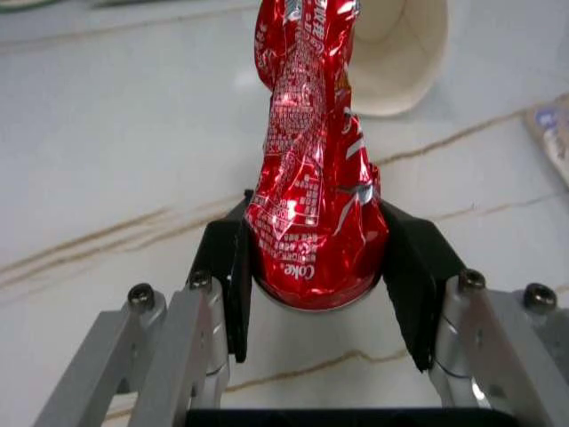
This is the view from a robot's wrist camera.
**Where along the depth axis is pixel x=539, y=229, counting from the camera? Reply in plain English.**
Around 0.166 m.

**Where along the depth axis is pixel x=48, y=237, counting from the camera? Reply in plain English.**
Around 0.197 m.

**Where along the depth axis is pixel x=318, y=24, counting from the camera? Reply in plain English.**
Around 0.110 m.

